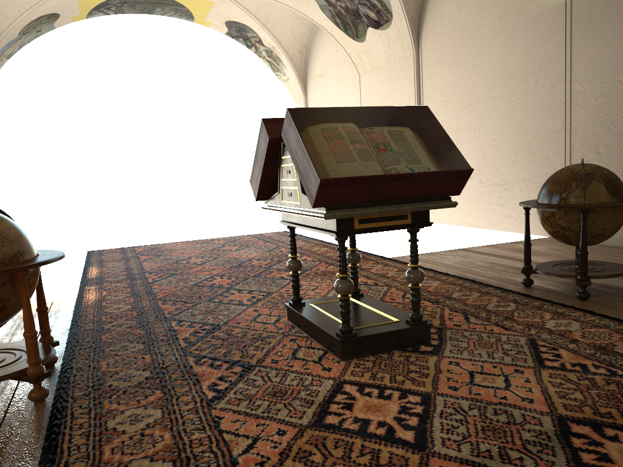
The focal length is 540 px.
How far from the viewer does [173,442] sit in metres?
3.03

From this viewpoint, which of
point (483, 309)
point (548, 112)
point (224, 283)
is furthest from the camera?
point (548, 112)

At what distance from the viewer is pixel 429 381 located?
367 cm

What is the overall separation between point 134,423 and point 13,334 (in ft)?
9.97

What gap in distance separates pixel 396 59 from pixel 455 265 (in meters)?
8.13

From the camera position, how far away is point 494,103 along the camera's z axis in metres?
11.0

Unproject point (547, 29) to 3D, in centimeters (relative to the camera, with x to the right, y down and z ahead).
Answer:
(417, -379, 951)

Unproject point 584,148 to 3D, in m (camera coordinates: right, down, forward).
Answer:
(4.53, -1.60, 8.94)

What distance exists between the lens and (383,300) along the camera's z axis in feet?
19.4

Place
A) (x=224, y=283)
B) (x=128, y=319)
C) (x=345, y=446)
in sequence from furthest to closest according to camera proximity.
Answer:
(x=224, y=283) > (x=128, y=319) > (x=345, y=446)

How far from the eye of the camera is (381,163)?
12.7 ft

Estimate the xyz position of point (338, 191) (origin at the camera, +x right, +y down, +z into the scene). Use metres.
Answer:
(0.19, -0.37, 3.75)

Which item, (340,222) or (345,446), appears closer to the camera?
(345,446)

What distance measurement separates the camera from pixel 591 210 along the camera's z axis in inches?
216

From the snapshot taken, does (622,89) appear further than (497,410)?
Yes

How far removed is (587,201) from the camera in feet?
18.0

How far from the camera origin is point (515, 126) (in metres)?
10.5

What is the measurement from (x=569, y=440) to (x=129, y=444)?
2377 mm

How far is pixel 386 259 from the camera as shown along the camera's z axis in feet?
27.8

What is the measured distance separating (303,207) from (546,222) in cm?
307

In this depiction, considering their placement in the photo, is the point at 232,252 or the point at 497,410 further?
the point at 232,252

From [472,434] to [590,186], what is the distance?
12.0ft

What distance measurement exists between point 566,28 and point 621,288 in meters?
5.33
